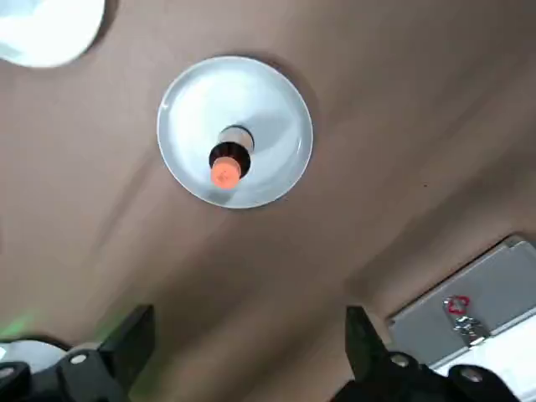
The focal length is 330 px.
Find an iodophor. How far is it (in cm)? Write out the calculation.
Position in the image: (228, 163)
Edge pixels: (213, 148), (250, 166)
Apparent size = √((250 − 213)² + (166 − 148)²) = 41 px
True size ≈ 4.2 cm
Distance = focal length × true size / apparent size = 330 × 4.2 / 41 = 33.8 cm
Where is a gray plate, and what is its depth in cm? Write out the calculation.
Position in the image: (276, 109)
Edge pixels: (179, 76), (291, 188)
Apparent size = √((291 − 179)² + (188 − 76)²) = 158 px
True size ≈ 18.3 cm
Distance = focal length × true size / apparent size = 330 × 18.3 / 158 = 38.2 cm
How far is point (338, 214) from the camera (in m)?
0.456
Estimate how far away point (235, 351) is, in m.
0.614
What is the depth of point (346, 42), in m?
0.346
